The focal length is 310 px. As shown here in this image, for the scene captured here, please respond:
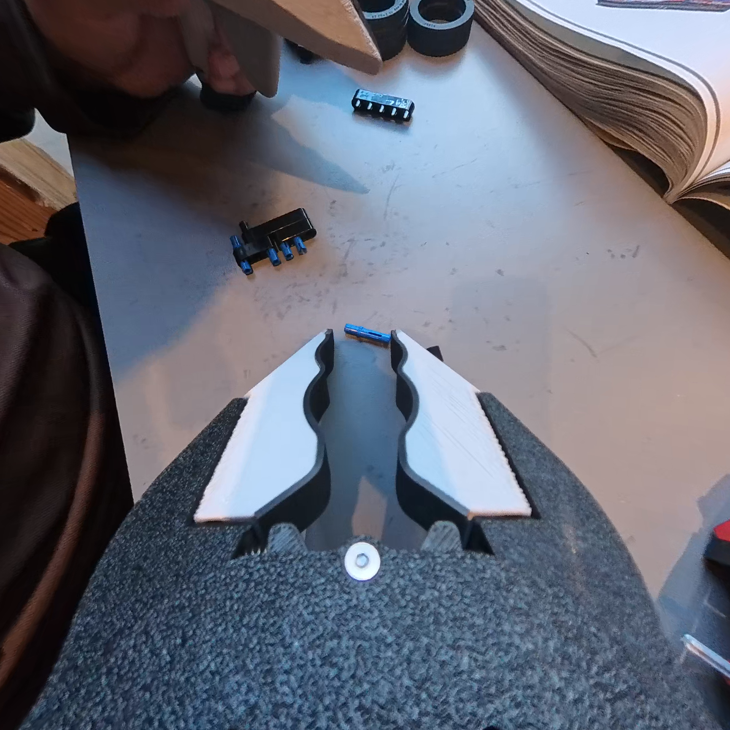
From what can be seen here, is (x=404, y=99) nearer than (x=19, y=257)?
Yes

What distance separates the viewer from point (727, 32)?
5.93 inches

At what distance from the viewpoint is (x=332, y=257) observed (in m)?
0.17

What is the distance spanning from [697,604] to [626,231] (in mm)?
175

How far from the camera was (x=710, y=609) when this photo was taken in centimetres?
12.3

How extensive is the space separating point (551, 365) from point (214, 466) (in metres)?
0.15

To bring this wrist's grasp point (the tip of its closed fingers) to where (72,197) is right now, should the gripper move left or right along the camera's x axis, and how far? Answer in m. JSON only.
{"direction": "left", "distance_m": 0.708}

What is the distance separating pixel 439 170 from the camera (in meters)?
0.18

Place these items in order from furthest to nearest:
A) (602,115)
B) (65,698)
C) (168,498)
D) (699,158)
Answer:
(602,115), (699,158), (168,498), (65,698)

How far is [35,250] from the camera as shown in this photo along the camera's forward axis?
30.1cm

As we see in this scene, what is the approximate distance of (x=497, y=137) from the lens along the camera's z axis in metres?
0.19

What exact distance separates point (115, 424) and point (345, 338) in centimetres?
20.3

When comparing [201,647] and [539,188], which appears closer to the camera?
[201,647]

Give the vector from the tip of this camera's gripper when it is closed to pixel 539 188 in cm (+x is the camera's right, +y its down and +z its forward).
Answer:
(10.2, -8.8, 2.5)

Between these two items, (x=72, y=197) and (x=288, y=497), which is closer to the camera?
(x=288, y=497)

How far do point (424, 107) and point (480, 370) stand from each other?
17.5cm

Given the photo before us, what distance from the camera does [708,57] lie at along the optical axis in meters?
0.14

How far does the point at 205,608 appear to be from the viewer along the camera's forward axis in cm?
4.6

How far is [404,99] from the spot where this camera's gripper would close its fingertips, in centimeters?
15.8

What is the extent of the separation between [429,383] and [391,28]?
0.778ft

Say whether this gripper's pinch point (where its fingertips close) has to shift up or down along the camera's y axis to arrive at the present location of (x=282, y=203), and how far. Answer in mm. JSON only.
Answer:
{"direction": "up", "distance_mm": 83}

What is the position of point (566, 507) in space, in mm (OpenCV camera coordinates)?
(42, 30, 64)

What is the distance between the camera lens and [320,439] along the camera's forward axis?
7.9cm

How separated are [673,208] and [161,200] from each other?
0.974ft

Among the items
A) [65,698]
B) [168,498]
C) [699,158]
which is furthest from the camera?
[699,158]

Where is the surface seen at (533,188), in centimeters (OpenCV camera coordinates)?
(9.8, -10.2, 17.8)

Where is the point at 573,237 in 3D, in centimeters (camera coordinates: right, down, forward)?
(11.5, -7.0, 16.9)
